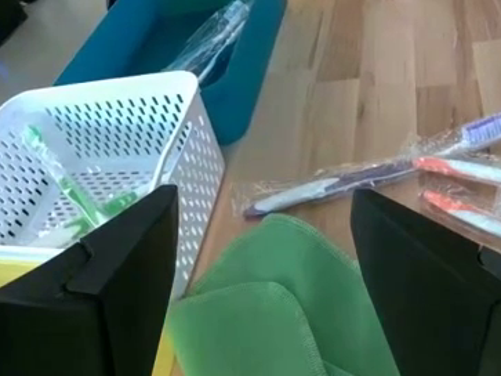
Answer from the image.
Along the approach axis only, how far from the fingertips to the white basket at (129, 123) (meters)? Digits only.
0.253
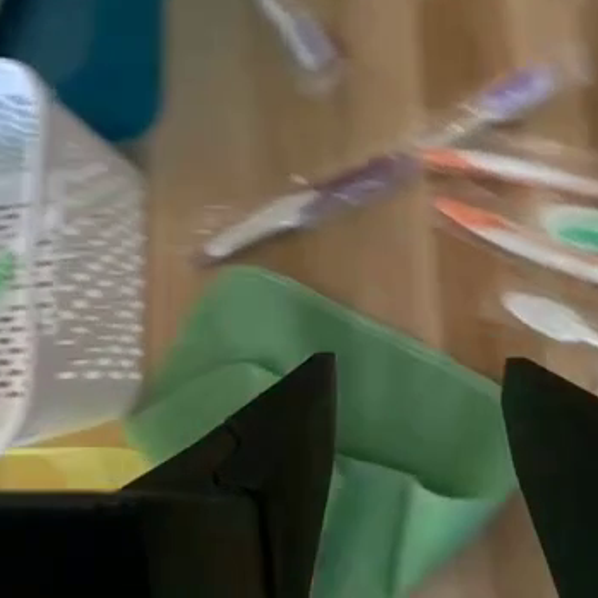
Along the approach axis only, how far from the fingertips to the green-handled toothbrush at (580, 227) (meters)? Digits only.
0.127
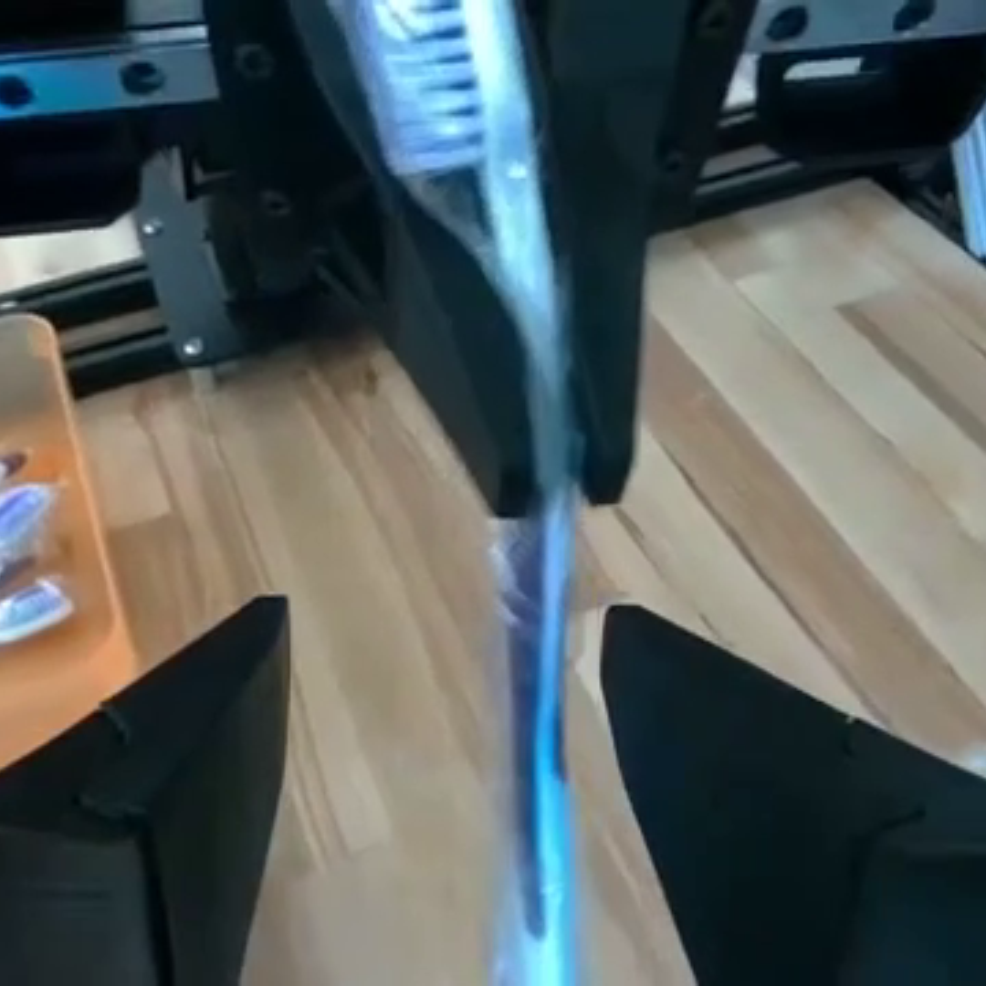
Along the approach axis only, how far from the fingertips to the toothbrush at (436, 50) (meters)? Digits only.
0.011
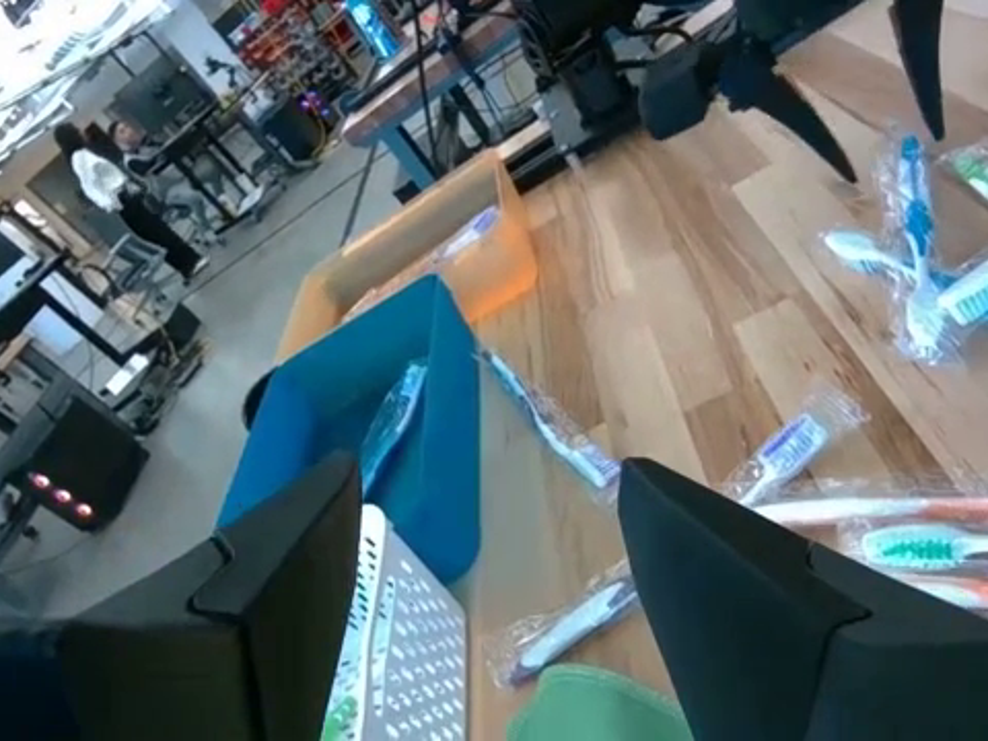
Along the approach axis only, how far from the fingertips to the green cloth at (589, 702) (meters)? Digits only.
0.120
